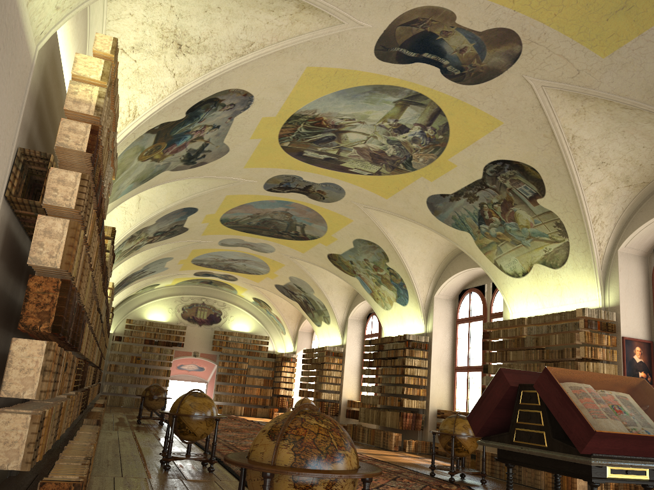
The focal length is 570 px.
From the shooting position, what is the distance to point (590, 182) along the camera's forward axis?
468 inches

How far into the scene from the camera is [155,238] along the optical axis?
65.7 ft

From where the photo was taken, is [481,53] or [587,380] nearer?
[587,380]

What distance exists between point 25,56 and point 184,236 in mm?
17345

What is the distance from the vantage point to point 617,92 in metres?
9.64

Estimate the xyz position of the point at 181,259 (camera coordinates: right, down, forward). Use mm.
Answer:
(-6757, 142, 26335)

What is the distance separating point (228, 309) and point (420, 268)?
18514 millimetres

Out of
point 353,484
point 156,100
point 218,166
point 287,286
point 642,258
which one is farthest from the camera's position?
point 287,286

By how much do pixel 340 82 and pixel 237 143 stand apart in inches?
129

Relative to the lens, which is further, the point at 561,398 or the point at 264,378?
the point at 264,378

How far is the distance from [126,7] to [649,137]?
9.46 meters

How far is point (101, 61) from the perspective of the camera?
18.1 feet

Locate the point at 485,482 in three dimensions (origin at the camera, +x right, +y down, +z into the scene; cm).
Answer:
(337, 483, 1208)

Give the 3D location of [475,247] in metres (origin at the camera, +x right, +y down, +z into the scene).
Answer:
(4.15, -0.24, 15.84)

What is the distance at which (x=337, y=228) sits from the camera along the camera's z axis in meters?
19.7

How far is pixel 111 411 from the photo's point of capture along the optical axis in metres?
26.3

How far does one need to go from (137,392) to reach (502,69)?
27797mm

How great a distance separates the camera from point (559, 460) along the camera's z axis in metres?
5.31

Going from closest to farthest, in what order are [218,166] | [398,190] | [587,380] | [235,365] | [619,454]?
[619,454]
[587,380]
[218,166]
[398,190]
[235,365]

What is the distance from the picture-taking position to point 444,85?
10845 mm

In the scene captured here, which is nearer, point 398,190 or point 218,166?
point 218,166

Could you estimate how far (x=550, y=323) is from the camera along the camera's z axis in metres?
13.2

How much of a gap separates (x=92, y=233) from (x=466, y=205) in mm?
10369
